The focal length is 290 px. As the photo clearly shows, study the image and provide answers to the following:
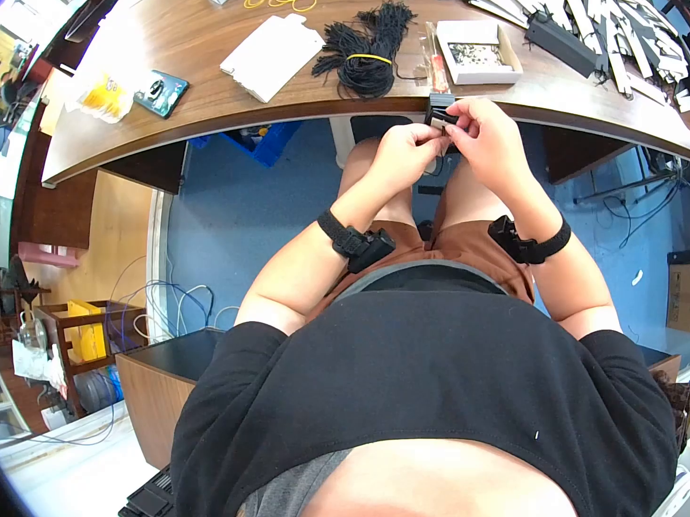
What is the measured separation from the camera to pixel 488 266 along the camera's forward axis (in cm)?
44.9

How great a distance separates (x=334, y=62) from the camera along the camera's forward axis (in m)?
0.339

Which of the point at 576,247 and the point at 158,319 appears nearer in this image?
the point at 576,247

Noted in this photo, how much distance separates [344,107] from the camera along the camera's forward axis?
1.156 ft

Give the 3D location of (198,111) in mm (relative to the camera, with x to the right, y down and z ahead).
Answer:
(-242, -226, 380)

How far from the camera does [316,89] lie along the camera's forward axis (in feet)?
1.142

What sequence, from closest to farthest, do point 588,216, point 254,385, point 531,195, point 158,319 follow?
point 254,385, point 531,195, point 588,216, point 158,319

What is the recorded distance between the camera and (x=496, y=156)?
25.3 centimetres

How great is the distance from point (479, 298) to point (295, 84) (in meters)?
0.358

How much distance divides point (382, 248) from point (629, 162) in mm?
1541

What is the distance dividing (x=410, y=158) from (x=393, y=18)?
0.225 metres

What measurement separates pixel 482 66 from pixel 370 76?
0.539 ft

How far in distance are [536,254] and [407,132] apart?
215 millimetres

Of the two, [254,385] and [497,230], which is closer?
[254,385]

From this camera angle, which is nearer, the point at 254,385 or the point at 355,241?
the point at 254,385

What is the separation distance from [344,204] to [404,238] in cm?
20.8

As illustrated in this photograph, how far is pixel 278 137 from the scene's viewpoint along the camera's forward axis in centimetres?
105.8

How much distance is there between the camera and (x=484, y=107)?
257 millimetres

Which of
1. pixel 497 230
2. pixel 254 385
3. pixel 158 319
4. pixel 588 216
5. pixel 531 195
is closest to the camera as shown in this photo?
pixel 254 385

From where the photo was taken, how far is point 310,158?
1.095 m

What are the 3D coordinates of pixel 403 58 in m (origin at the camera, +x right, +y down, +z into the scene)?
(0.074, -0.278, 0.332)

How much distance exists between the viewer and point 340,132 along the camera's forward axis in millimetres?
840

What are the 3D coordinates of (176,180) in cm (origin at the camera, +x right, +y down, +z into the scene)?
(-81.8, -35.2, 118.9)
